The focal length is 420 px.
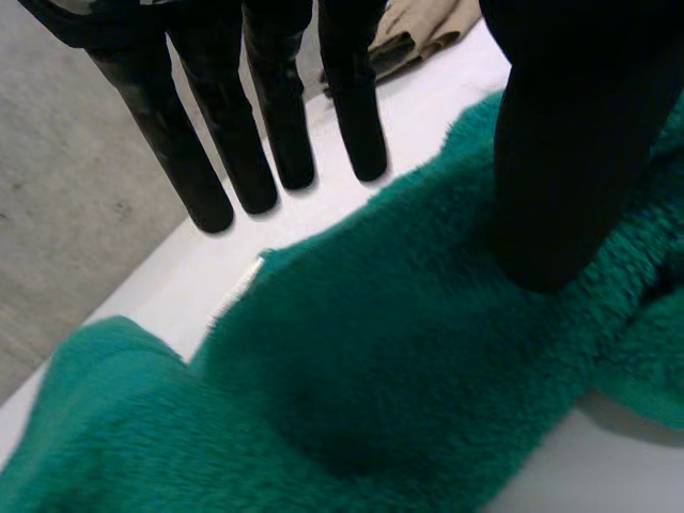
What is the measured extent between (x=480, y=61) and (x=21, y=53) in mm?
560

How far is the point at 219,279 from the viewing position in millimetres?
344

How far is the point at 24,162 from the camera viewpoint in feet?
1.683

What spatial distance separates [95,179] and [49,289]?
6.33 inches

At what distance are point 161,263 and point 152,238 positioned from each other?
0.117 m

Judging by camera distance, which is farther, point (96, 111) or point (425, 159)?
point (96, 111)

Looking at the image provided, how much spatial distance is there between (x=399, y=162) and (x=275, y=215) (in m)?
0.132

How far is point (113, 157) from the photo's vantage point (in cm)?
59.6

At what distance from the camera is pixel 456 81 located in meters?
0.379

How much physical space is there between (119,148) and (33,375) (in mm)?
322

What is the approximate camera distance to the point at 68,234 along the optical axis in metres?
0.538

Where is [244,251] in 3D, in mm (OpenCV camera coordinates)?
(-84, -7, 359)

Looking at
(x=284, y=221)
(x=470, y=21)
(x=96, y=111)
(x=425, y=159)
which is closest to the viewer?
(x=425, y=159)

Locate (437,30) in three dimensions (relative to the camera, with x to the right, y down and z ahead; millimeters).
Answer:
(110, -268, 485)

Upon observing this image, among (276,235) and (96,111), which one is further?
(96,111)

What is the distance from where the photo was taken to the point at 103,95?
596 millimetres

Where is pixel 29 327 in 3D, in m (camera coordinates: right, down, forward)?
(-0.371, 0.080, 0.491)

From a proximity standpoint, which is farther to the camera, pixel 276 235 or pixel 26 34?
pixel 26 34

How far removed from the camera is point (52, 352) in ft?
1.654

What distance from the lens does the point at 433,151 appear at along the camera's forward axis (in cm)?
29.3

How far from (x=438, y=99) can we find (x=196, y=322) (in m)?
0.276

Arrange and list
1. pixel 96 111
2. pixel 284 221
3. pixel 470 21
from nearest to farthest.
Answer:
pixel 284 221, pixel 470 21, pixel 96 111

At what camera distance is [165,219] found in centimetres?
63.9
